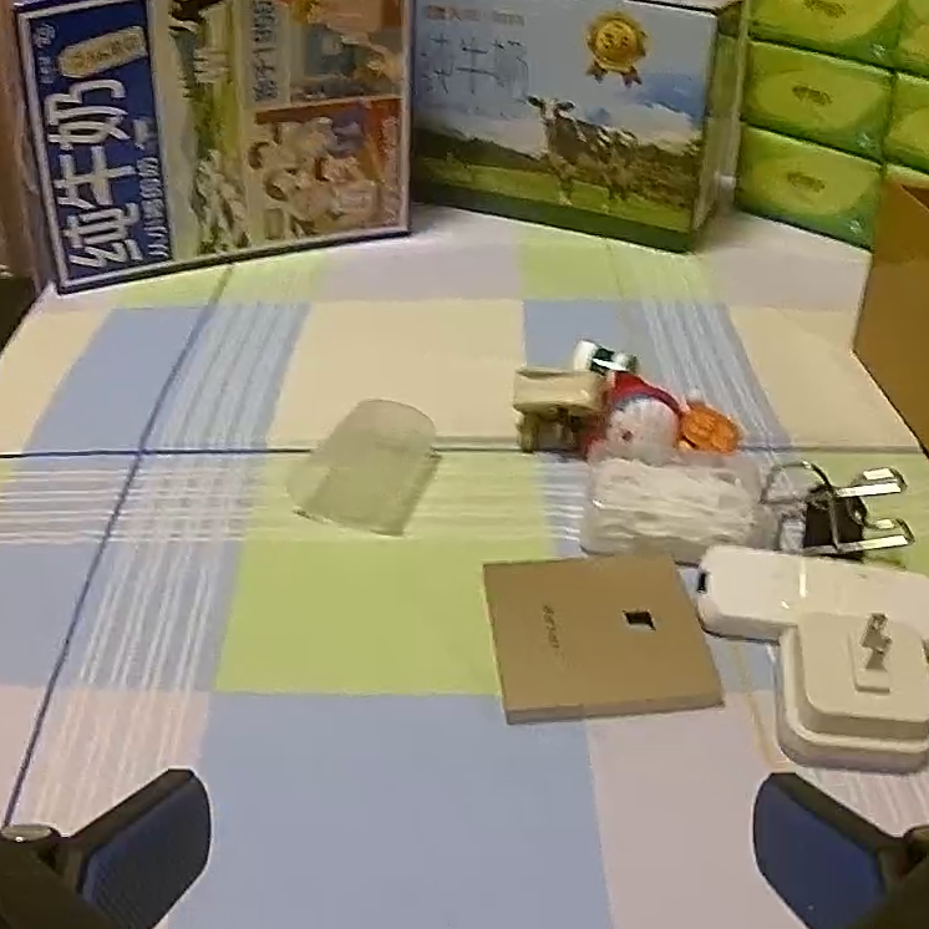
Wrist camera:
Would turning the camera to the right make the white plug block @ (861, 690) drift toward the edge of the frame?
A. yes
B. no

B.

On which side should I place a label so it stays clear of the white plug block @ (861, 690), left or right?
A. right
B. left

B.

